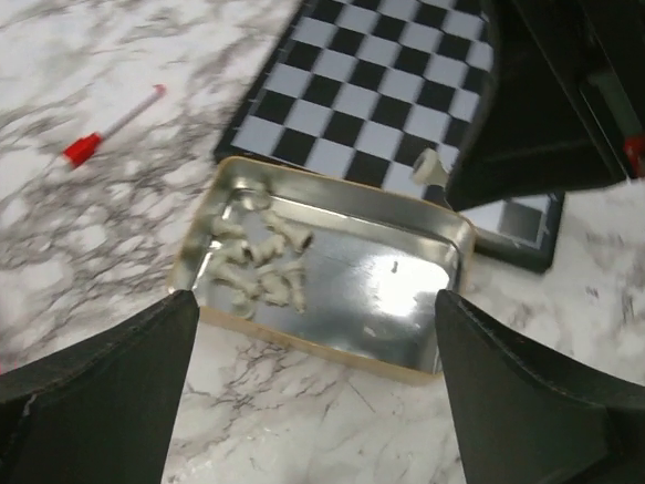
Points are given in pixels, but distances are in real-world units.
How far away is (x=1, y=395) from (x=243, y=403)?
0.274 meters

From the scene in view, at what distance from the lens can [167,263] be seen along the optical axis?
0.374 meters

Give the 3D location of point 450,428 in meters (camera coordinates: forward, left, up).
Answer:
(0.324, -0.088, -0.127)

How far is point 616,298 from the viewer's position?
0.360 metres

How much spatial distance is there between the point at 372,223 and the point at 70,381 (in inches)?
12.29

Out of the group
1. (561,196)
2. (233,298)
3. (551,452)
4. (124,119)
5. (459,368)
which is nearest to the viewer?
(551,452)

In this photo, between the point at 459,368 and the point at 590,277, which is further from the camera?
the point at 590,277

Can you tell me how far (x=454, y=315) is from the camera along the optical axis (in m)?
0.128

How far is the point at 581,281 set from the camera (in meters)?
0.366

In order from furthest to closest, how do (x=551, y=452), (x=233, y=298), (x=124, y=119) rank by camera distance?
(x=124, y=119), (x=233, y=298), (x=551, y=452)

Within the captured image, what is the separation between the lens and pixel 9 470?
6.6 centimetres

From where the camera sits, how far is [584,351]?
13.55 inches

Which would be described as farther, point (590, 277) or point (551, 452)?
point (590, 277)

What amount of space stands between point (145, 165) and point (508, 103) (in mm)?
319

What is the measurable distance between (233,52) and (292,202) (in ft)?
0.585

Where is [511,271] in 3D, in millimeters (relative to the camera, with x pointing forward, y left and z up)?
(370, -148, -23)

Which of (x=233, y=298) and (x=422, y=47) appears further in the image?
(x=422, y=47)

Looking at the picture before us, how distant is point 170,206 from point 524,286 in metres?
0.288

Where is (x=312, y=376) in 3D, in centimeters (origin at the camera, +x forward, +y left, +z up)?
(33.9, 0.7, -9.4)

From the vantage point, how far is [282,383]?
1.104 ft

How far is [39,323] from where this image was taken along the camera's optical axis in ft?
1.163

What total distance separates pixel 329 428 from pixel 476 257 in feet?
0.560

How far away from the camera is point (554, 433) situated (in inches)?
2.81
